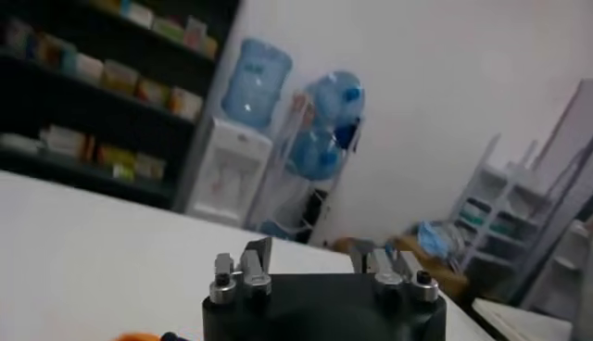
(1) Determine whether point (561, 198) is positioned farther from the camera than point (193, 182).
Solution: yep
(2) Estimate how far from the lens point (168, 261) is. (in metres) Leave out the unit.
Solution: 0.45
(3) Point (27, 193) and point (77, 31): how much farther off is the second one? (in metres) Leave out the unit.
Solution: 0.95
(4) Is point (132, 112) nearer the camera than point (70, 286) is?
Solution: nope
